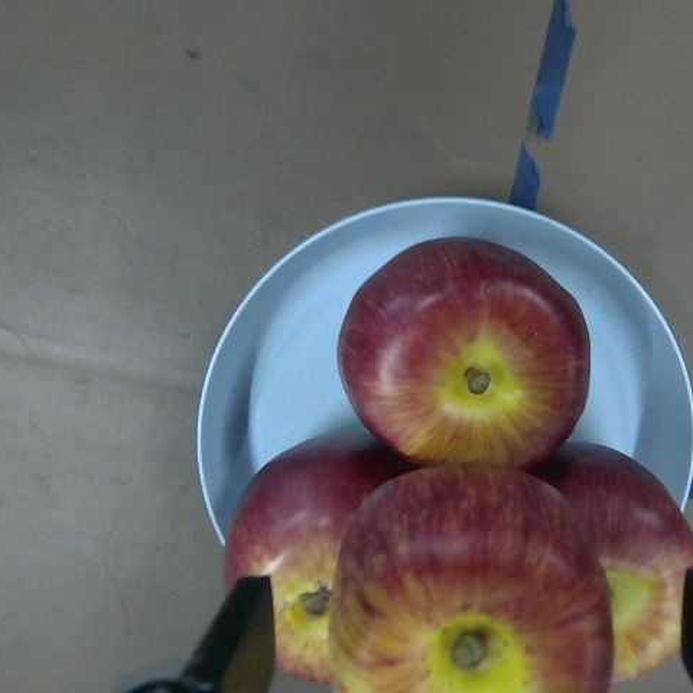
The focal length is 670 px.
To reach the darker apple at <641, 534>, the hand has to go right.
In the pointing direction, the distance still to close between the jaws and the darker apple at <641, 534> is 4 centimetres.
